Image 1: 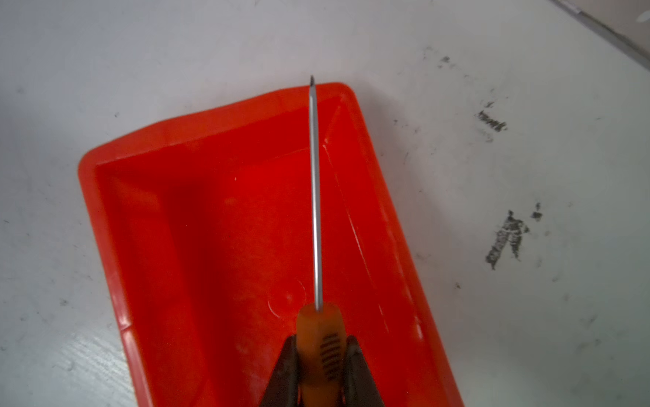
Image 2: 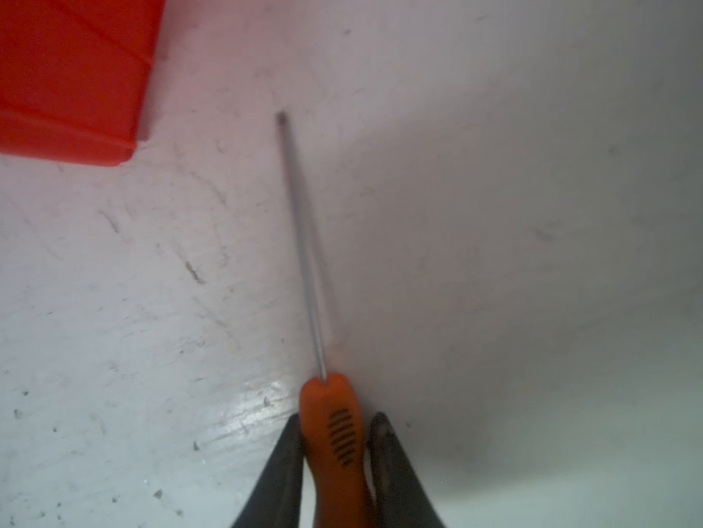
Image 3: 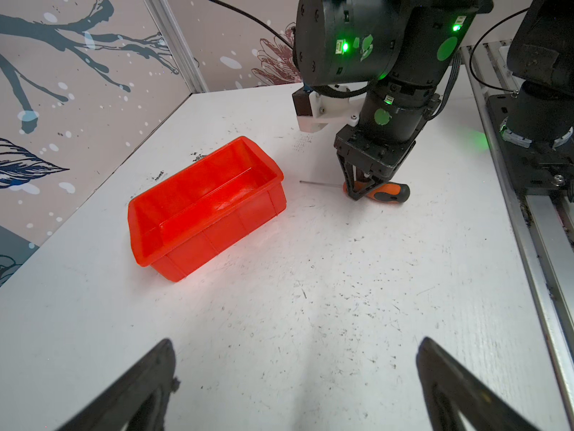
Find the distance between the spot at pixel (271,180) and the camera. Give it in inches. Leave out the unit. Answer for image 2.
3.2
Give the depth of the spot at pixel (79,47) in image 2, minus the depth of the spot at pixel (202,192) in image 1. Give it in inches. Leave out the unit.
-3.9
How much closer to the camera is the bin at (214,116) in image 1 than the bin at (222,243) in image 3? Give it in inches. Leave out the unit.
7.7
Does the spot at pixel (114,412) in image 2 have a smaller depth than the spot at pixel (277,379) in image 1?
No.
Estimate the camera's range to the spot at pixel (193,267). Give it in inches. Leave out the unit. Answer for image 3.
12.2
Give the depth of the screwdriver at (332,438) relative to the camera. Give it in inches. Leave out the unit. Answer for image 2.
3.1
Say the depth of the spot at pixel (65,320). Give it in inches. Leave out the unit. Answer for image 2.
3.5
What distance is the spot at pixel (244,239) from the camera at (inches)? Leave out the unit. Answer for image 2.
3.3
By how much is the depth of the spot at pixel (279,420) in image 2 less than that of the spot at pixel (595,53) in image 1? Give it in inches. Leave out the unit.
5.8
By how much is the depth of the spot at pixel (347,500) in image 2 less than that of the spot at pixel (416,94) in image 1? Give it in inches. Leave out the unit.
5.1
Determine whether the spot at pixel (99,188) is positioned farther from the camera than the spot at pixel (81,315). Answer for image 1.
No.
